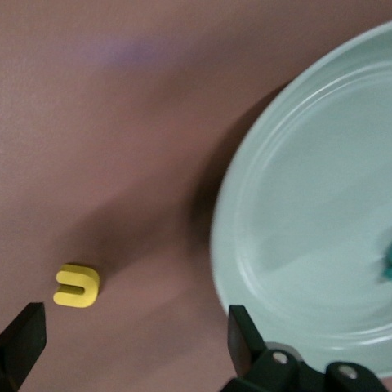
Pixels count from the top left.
Up or down, going by the wrist camera, to point the end effector at the green plate at 306,204?
[1] down [2] up
[2] up
What's the approach-axis offset to the green plate at 306,204 from the fingertips?
0.7 inches.
Looking at the image, does the green plate at 306,204 sit to the right of the end effector?
[1] No [2] Yes
[2] Yes
